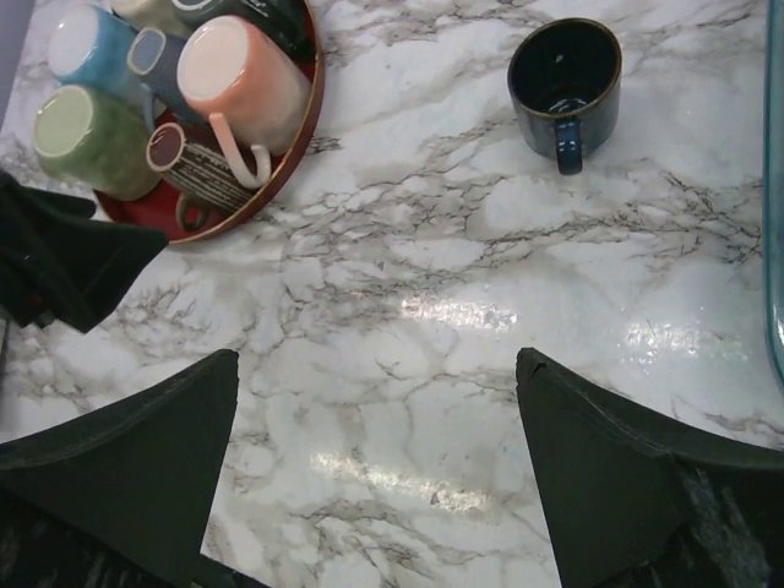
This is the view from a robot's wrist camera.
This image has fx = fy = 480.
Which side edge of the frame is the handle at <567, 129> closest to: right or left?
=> right
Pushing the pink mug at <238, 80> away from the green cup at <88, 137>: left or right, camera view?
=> right
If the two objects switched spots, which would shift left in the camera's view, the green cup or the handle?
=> the handle
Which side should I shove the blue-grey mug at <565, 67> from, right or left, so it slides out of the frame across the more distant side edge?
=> right
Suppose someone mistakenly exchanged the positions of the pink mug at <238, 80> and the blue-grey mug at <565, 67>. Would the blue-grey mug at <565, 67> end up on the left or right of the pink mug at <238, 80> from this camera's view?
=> left
